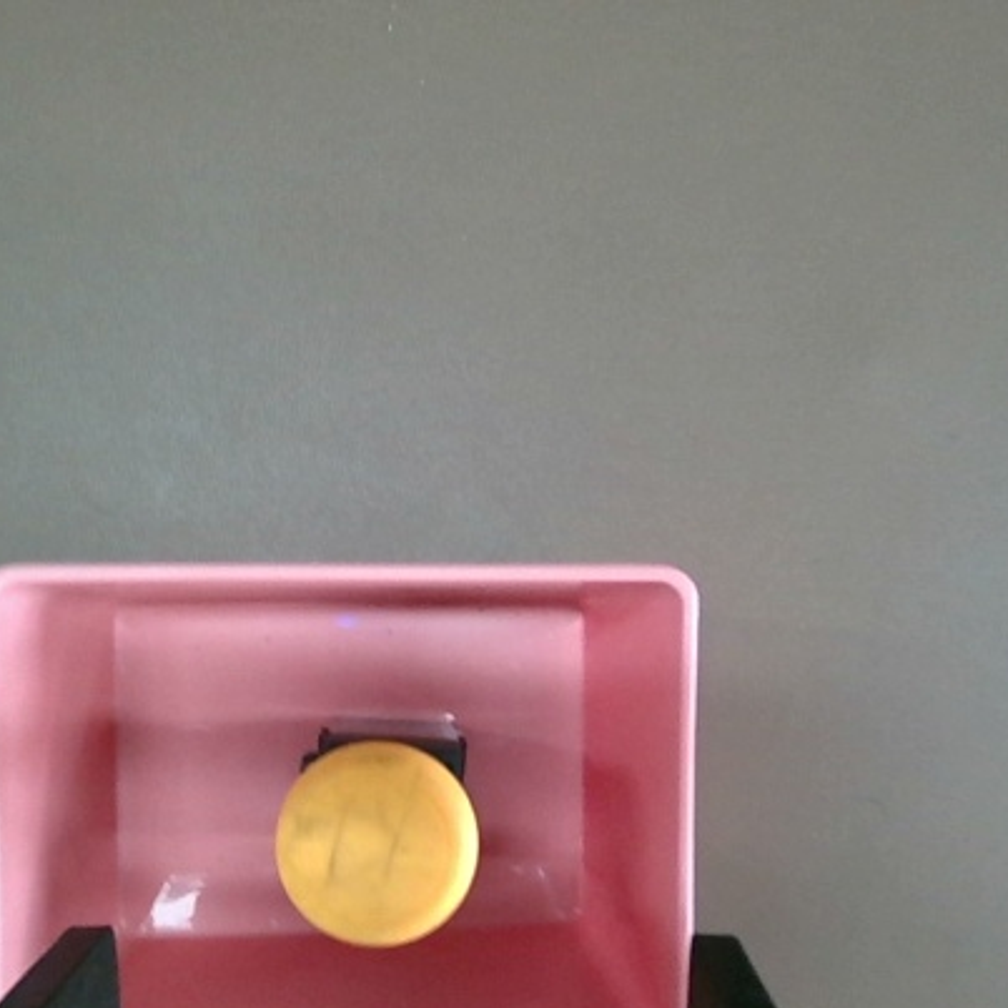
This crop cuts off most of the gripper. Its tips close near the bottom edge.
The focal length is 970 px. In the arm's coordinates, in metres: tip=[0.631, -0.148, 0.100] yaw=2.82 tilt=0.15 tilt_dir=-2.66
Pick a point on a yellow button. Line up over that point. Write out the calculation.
Yellow button: pixel (377, 841)
Spot straight below the gripper: (406, 922)
Error right in the picture ~ -0.005 m
Error up in the picture ~ 0.016 m
Picture right, in the arm's axes = (cos(yaw), sin(yaw)) = (cos(2.82), sin(2.82)) = (-0.949, 0.316)
Picture up, in the arm's axes = (-sin(yaw), cos(yaw)) = (-0.316, -0.949)
Move = error right * picture right + error up * picture up = -0.005 * (-0.949, 0.316) + 0.016 * (-0.316, -0.949) = (0.000, -0.017) m
Goal = tip + move = (0.631, -0.148) + (0.000, -0.017) = (0.631, -0.165) m
Length of the move = sqrt(0.000**2 + (-0.017)**2) = 0.017 m
Lined up before moving (within 0.02 m)? 0.017 < 0.02, so yes
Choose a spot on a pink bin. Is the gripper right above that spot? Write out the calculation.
Pink bin: pixel (154, 695)
Spot straight below the gripper: (406, 922)
Error right in the picture ~ -0.063 m
Error up in the picture ~ 0.037 m
Picture right, in the arm's axes = (cos(yaw), sin(yaw)) = (cos(2.82), sin(2.82)) = (-0.949, 0.316)
Picture up, in the arm's axes = (-sin(yaw), cos(yaw)) = (-0.316, -0.949)
Move = error right * picture right + error up * picture up = -0.063 * (-0.949, 0.316) + 0.037 * (-0.316, -0.949) = (0.048, -0.055) m
Goal = tip + move = (0.631, -0.148) + (0.048, -0.055) = (0.679, -0.203) m
Length of the move = sqrt(0.048**2 + (-0.055)**2) = 0.073 m
Lined up (within 0.02 m)? 0.073 >= 0.02, so no
